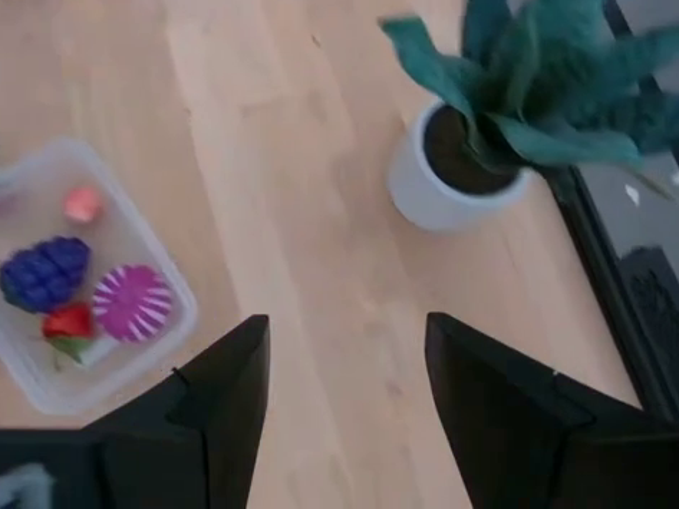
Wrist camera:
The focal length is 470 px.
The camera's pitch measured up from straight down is 17°.
